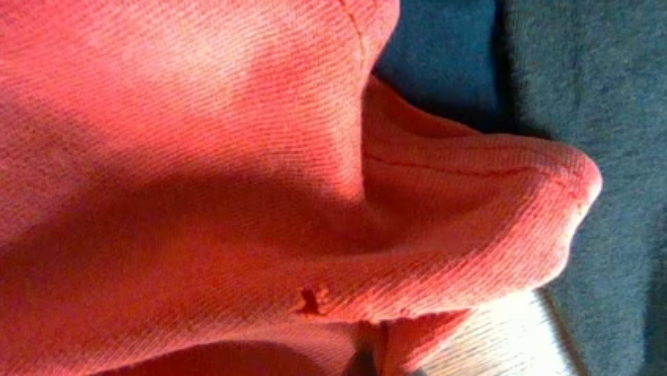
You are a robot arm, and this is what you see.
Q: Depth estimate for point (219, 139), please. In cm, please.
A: 9.6
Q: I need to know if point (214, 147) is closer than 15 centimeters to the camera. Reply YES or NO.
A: YES
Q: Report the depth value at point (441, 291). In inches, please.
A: 3.3
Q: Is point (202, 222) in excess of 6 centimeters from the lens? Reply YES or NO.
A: YES
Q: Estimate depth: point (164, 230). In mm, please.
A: 102
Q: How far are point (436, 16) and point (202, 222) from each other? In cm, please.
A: 5.9
